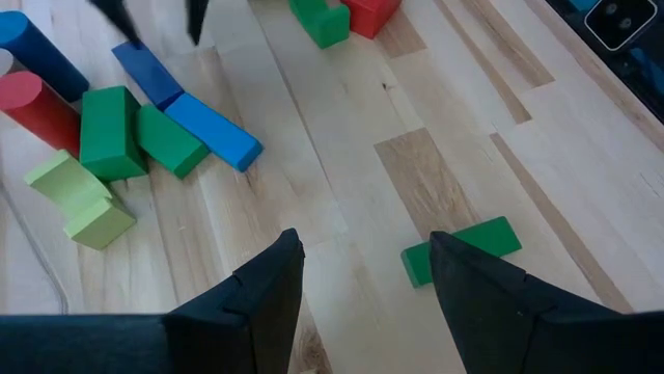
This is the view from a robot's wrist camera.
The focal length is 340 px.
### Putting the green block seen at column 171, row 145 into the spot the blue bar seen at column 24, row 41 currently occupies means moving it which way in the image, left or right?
Left.

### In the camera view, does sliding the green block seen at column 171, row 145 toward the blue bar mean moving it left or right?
Left.

